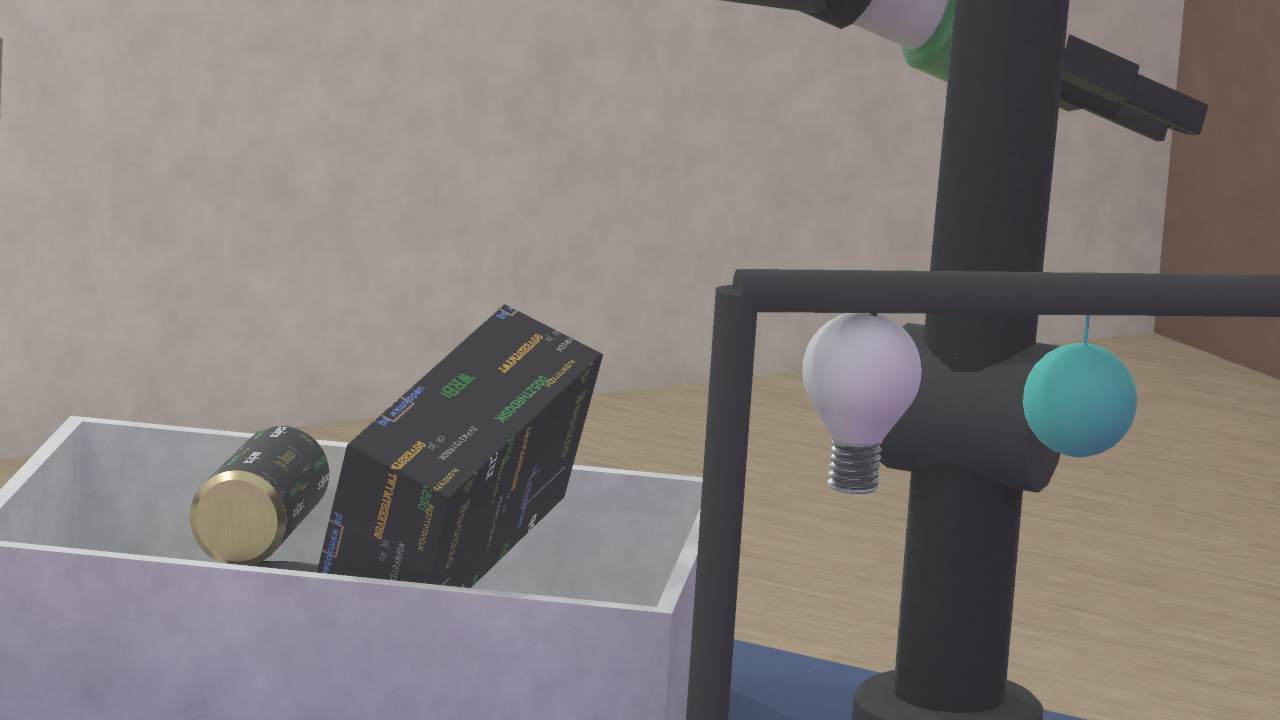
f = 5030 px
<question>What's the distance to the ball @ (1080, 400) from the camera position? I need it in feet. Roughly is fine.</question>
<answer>about 8 ft</answer>
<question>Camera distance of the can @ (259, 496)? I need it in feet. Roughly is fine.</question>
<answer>about 9 ft</answer>
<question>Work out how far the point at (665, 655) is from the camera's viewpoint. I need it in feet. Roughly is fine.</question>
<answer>about 8 ft</answer>
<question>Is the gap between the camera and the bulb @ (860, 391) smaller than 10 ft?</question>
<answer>yep</answer>
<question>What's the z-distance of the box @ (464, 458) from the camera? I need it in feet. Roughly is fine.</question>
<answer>about 9 ft</answer>
